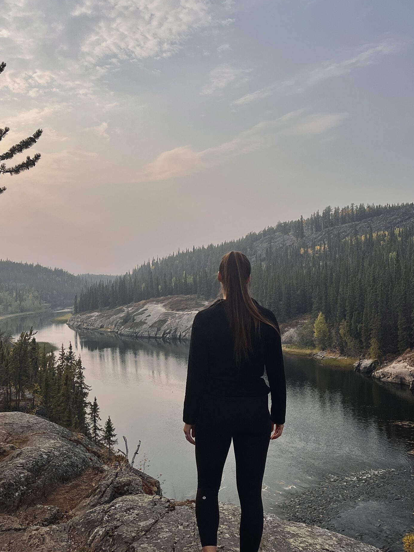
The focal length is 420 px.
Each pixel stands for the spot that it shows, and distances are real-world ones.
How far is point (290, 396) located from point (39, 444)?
154 ft

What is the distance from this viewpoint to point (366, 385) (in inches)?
2440

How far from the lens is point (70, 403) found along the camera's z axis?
42.3m

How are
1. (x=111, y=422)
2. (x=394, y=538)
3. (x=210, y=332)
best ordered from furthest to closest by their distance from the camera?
(x=111, y=422) > (x=394, y=538) > (x=210, y=332)

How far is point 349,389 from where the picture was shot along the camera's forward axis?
5885 centimetres

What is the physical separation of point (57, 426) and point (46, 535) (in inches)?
296

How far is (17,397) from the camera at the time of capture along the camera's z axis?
43143 millimetres

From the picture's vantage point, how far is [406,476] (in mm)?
30580

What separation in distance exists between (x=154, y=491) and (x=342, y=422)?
117 feet

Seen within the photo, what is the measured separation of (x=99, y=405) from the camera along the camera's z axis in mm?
54029

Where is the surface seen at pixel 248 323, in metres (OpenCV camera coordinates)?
(0.44, 0.50, 4.55)

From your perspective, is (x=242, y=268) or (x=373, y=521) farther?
(x=373, y=521)

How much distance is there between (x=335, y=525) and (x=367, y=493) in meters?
5.27

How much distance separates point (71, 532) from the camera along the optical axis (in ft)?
23.9

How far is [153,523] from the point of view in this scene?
6.82 meters

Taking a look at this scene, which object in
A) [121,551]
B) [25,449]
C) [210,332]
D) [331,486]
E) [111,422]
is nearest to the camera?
[210,332]

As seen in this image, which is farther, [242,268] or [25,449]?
[25,449]

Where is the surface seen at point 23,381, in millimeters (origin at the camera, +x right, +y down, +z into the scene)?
(-20819, 11904, 48361)

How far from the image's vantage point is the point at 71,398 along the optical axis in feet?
140

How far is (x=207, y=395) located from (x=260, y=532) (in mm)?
1532

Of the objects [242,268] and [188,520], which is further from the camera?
[188,520]

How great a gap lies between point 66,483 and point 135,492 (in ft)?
6.25

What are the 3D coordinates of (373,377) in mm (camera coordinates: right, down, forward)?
(26103, 15878, 67686)
